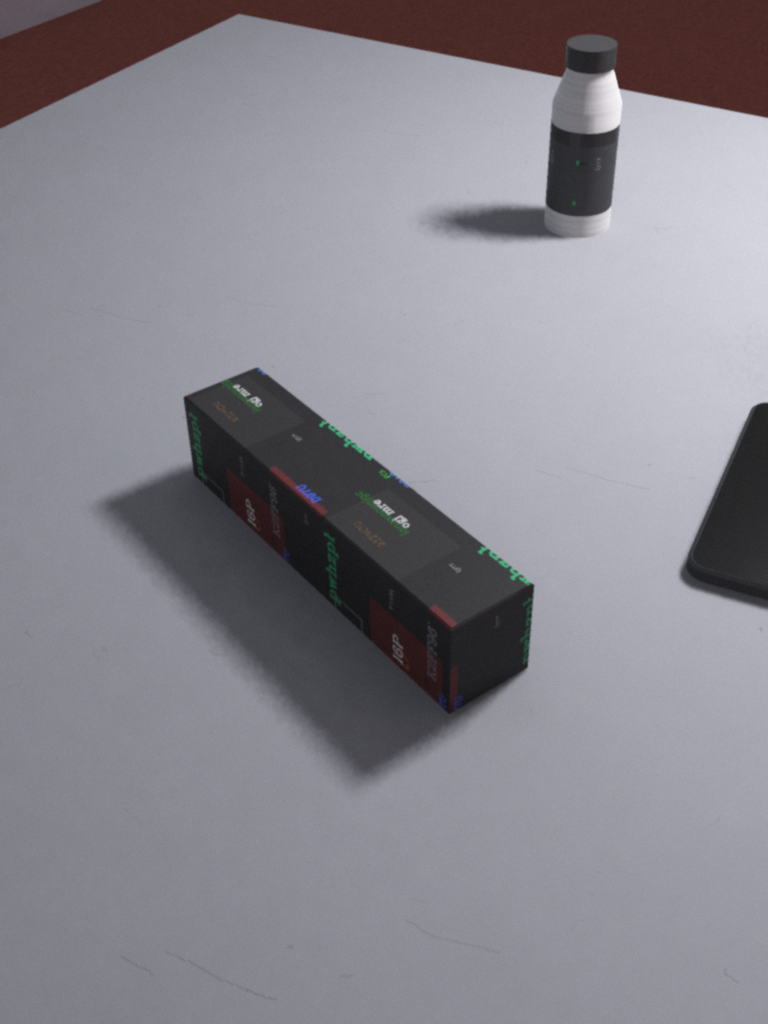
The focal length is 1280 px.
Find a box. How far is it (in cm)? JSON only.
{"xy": [363, 538], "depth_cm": 51.7}
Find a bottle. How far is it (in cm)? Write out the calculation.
Position in the image: (583, 140)
Edge pixels: (577, 237), (592, 35)
Apparent span = sqrt((592 - 577)^2 + (237 - 35)^2) = 203 px
True span: about 12.2 cm
Distance from the camera = focal length * true span / apparent span = 1280 * 12.2 / 203 = 76.9 cm
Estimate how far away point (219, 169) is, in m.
0.908
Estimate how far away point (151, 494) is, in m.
0.619
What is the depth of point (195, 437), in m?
0.608
